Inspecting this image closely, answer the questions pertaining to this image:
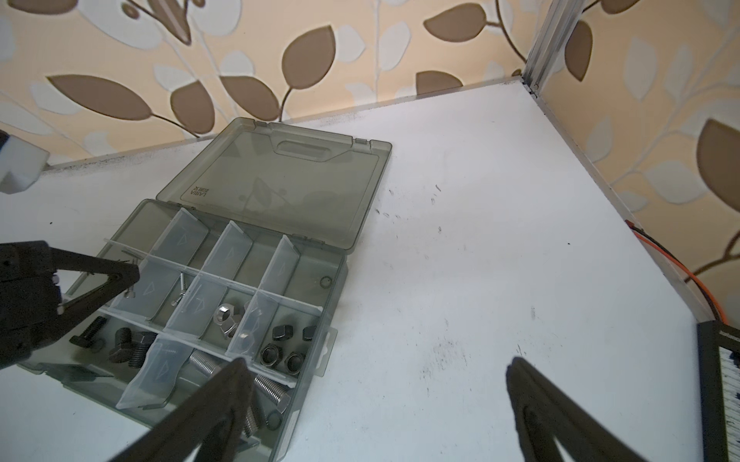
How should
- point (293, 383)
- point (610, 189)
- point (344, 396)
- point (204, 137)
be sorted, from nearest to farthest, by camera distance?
point (293, 383), point (344, 396), point (610, 189), point (204, 137)

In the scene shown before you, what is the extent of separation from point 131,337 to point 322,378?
23.4 centimetres

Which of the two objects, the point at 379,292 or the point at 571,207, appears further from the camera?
the point at 571,207

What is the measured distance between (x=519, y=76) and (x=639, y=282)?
417mm

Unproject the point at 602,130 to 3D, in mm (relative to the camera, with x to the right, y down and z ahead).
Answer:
(373, -147, 433)

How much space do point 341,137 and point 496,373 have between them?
37.9 cm

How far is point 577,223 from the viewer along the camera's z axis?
0.351 meters

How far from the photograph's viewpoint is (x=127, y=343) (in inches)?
11.57

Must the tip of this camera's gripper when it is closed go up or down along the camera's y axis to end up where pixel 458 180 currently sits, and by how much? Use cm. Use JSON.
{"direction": "up", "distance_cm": 11.3}

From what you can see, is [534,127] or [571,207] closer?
[571,207]

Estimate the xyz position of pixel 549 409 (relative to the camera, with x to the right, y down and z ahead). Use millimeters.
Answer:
(46, 48, 71)

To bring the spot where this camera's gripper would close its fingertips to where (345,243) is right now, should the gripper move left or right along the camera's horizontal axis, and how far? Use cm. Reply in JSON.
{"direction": "left", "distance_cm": 4.0}

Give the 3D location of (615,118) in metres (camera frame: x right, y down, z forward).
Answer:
(0.374, -0.158, 0.411)

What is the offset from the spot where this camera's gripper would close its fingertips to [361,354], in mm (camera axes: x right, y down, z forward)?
(-18, 87, 196)

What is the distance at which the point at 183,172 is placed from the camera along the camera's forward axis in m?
0.397

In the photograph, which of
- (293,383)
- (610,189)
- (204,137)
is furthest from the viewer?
(204,137)

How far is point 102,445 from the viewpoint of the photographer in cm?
26.5

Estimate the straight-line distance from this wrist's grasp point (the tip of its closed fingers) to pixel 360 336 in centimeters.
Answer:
21.8

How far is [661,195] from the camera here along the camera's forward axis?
0.365m

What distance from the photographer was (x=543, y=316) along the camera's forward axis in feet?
0.975

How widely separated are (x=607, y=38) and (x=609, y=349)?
42.9 cm

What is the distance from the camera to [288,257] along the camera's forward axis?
0.320 meters

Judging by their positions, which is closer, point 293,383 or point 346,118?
point 293,383

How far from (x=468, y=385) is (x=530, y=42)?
563 millimetres

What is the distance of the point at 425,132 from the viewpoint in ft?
1.480

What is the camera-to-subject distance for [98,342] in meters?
0.310

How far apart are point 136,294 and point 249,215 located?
0.486 ft
